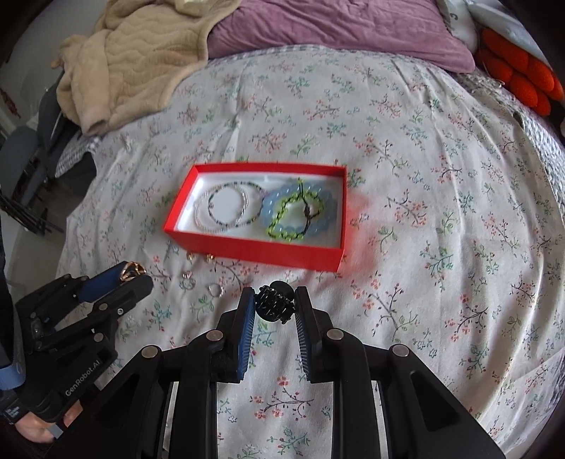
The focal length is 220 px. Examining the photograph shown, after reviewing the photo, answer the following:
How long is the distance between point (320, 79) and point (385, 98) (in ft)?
0.398

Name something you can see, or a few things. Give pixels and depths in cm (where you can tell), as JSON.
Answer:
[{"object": "purple pillow", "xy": [335, 31]}, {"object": "small black hair clip", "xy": [274, 304], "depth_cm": 12.0}, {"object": "yellow-green bead bracelet", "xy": [282, 219]}, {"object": "pale blue bead bracelet", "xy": [330, 211]}, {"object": "red box", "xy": [254, 252], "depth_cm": 20.9}, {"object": "beige quilted blanket", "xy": [141, 71]}]

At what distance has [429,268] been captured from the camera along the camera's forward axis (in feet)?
0.628

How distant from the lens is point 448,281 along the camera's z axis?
0.179 m

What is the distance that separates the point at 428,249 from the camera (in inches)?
7.88

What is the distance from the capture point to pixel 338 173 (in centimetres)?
21.2

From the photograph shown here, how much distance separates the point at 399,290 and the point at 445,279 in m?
0.060

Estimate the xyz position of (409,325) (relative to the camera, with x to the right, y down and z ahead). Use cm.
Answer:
(13.2, 8.7, 17.5)

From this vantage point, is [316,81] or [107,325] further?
[316,81]

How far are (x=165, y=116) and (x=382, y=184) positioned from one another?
0.460 meters

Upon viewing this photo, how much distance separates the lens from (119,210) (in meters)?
0.326

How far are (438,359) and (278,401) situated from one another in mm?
168

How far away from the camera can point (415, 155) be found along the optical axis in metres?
0.246

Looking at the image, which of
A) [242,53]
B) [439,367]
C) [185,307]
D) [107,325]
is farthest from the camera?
[242,53]

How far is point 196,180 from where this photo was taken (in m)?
0.250

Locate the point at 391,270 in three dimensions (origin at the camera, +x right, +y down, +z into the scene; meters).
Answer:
(0.117, 0.032, 0.198)

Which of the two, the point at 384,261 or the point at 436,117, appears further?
the point at 436,117

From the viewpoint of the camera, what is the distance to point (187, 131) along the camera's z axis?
0.365 metres
